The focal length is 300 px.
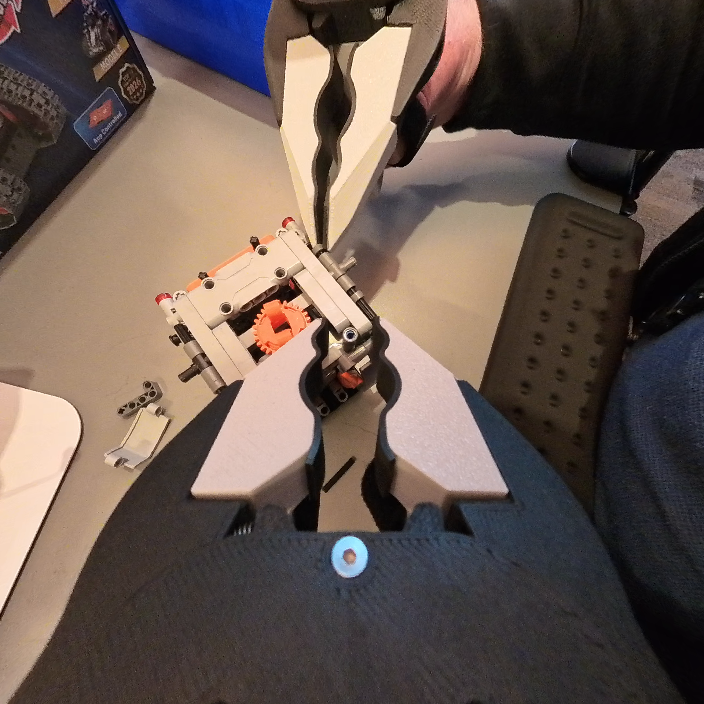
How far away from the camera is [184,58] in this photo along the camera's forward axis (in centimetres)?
31.6

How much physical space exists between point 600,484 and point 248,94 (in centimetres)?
47.5

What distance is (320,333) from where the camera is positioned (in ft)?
0.394

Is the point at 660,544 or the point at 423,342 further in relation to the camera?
the point at 423,342

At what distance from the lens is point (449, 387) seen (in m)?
0.091

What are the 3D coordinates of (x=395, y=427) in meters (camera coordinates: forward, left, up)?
(0.078, -0.011, -0.020)

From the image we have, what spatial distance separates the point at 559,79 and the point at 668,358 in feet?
0.661

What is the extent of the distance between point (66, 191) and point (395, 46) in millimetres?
315

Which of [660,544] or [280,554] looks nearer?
[280,554]

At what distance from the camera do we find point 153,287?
0.256m

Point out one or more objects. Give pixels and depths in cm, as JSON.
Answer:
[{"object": "orange gear", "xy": [280, 327], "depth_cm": 15.2}, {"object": "printed box", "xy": [57, 95], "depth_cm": 23.5}, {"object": "grey panel", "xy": [137, 442], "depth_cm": 22.4}, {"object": "grey table", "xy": [114, 228], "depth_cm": 26.7}, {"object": "small grey beam", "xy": [140, 400], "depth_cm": 22.8}, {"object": "black perforated armrest", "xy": [564, 323], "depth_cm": 24.4}]

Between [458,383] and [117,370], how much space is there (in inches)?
10.48

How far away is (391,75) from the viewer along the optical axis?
136mm

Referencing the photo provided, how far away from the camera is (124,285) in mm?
255

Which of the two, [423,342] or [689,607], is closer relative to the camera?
[689,607]

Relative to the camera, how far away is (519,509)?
0.196ft

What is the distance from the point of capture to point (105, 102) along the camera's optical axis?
0.268 meters

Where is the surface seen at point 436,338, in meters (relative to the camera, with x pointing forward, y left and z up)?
(0.257, -0.073, 0.012)
